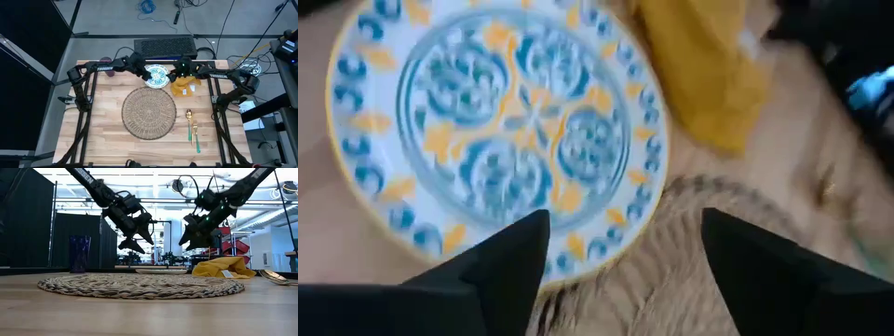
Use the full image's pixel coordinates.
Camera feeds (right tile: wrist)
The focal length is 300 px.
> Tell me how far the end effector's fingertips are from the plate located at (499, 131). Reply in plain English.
From the end effector fingertips to the plate located at (499, 131) it is 0.111 m.
